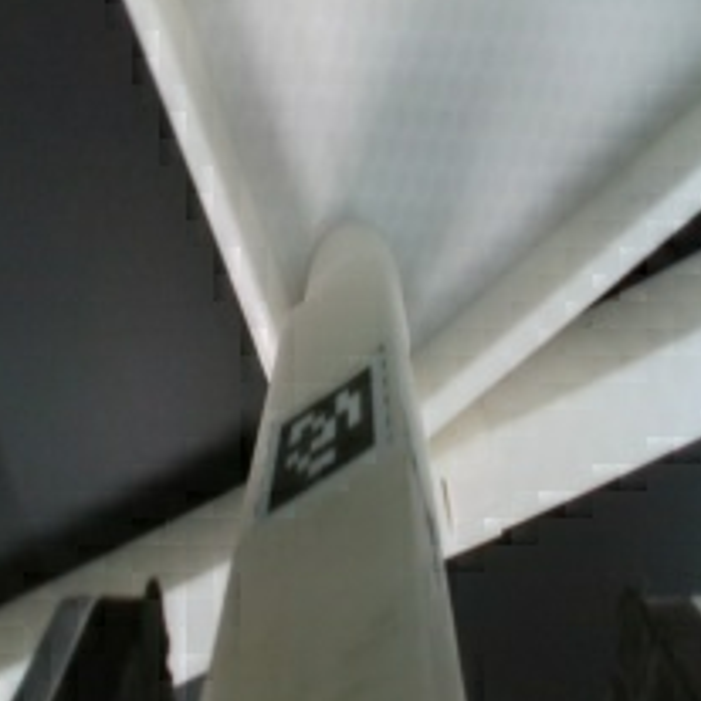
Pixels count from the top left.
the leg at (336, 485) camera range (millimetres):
89
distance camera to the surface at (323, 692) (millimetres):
63
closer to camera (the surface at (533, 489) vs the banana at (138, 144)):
Not visible.
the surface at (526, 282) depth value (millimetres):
172
